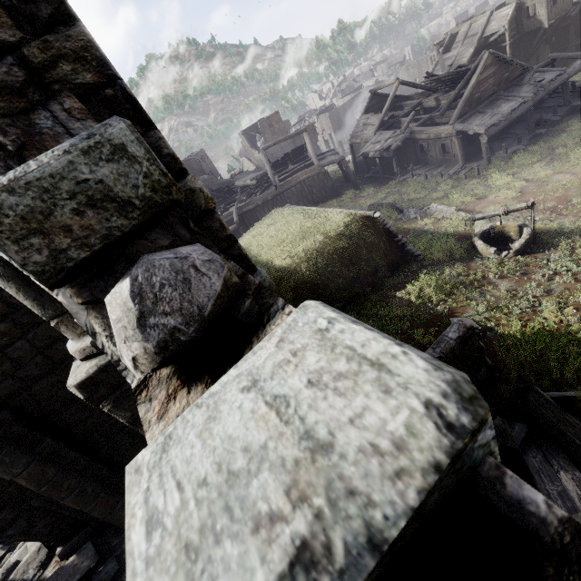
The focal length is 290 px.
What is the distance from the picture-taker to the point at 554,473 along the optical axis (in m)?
5.31

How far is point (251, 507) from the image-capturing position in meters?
0.61

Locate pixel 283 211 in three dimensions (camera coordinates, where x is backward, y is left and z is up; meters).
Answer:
(-17.14, 0.40, 4.63)

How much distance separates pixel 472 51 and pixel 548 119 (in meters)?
14.7

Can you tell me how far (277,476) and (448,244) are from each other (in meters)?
14.9

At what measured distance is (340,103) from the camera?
68250mm

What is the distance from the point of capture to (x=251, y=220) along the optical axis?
29.9 m

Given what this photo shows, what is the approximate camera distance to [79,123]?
1.74 meters

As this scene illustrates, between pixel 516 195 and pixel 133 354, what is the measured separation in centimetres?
2102

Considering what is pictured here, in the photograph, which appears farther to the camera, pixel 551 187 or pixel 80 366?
pixel 551 187

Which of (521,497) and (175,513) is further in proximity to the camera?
(175,513)

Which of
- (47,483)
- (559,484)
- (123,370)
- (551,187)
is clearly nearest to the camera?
(123,370)

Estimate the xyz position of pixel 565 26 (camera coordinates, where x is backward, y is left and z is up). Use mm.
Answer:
(-33375, -31550, 30298)

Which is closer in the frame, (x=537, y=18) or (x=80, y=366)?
(x=80, y=366)

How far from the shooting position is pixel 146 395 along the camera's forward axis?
131 cm

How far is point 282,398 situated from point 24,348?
7786 mm

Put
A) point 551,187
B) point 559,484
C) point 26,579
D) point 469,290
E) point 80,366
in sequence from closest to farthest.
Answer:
point 80,366 → point 559,484 → point 26,579 → point 469,290 → point 551,187

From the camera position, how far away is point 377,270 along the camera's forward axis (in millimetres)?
12812

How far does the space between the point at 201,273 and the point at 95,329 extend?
0.70 metres

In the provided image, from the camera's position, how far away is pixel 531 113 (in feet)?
70.3

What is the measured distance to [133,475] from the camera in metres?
0.85

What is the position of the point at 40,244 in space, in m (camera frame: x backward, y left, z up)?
(-1.34, 1.15, 0.21)

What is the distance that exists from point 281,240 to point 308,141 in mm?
20056
